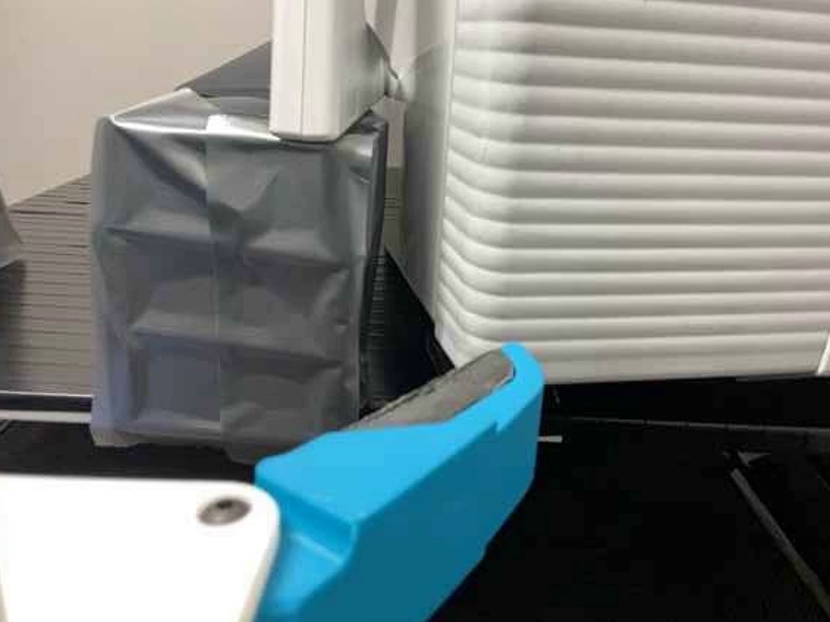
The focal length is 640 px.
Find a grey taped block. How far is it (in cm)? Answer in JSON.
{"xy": [225, 294], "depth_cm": 21.2}
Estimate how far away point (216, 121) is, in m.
0.196
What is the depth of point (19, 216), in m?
0.486
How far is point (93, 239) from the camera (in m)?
0.205
